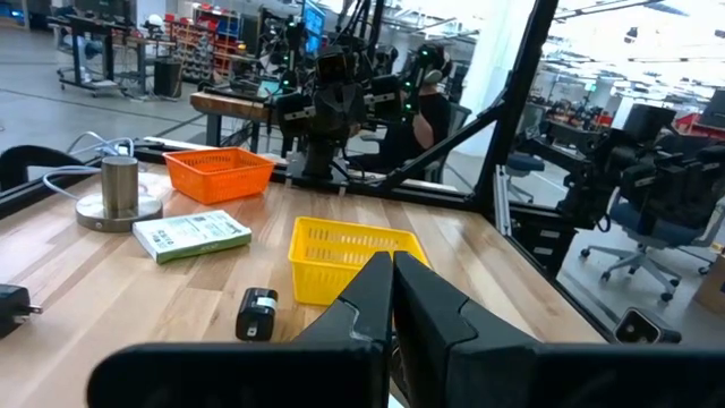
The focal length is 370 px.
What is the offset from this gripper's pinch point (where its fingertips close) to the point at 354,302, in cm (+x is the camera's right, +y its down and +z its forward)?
(-1.2, 0.0, -3.7)

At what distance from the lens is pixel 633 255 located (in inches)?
121.09

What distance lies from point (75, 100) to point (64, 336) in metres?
5.388

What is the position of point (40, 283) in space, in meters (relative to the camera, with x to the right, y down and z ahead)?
(-0.313, 0.074, 0.349)

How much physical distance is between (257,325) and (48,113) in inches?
181.63

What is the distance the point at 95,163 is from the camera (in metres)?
0.601

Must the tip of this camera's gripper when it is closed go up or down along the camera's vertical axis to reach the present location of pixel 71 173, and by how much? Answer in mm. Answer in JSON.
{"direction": "up", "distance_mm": 70}

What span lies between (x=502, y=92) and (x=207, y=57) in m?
4.284

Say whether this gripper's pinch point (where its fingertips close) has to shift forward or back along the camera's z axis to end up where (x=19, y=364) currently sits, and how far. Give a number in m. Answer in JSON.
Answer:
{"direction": "forward", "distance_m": 0.158}

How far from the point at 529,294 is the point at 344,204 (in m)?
0.364

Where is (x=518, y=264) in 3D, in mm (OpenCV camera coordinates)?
(257, 96, 613)

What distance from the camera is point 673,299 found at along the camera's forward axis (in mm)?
2817

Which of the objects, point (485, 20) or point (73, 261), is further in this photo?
point (485, 20)

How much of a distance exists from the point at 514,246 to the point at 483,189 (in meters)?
0.175

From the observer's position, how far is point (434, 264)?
0.553m

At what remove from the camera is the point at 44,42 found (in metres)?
4.838

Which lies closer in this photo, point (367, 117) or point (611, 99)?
point (367, 117)

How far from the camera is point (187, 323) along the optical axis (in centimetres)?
34.0

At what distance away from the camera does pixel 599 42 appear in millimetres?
3793

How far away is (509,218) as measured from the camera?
2.535 feet

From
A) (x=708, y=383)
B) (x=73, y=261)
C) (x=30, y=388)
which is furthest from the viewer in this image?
(x=73, y=261)

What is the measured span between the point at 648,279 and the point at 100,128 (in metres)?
5.245

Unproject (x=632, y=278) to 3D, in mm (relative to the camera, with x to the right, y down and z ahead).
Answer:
(2335, 619, 3168)

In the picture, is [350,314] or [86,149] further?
[86,149]

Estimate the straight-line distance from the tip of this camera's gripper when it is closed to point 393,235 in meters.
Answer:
0.383

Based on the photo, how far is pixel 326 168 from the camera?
0.772 m

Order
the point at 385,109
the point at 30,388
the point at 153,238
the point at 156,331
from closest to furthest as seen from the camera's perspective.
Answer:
the point at 30,388, the point at 156,331, the point at 153,238, the point at 385,109
